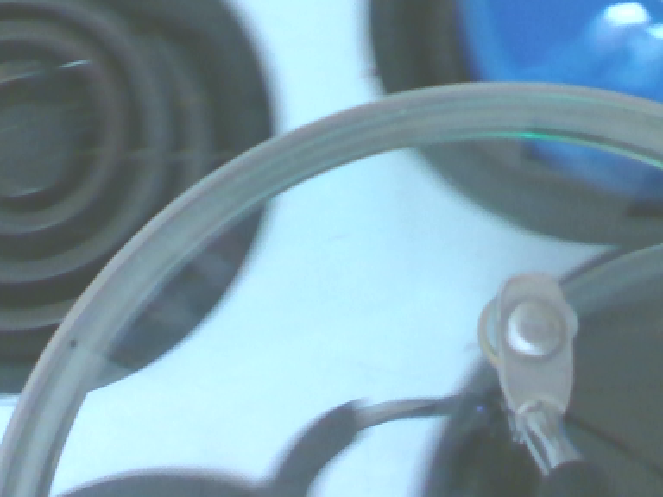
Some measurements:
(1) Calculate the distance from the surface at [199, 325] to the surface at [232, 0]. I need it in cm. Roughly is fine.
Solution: 13 cm.
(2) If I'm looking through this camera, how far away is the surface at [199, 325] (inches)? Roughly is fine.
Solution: 15 in.
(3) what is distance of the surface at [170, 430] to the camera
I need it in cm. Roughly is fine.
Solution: 39 cm.
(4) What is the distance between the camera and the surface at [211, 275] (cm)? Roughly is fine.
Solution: 39 cm.
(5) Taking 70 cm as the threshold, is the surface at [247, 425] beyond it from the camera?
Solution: No.
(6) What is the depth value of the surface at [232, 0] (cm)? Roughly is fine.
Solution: 40 cm.
